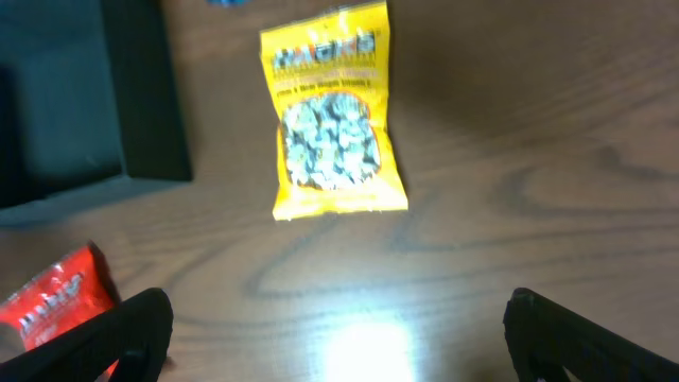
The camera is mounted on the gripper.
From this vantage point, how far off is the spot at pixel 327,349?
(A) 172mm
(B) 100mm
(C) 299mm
C

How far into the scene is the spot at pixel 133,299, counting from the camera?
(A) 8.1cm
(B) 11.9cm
A

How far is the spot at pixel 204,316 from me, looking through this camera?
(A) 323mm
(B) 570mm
A

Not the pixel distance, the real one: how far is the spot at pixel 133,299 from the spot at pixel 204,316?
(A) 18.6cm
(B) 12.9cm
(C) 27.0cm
C

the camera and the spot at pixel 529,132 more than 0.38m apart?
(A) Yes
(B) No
B

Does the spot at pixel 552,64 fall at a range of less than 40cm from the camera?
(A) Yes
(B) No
A

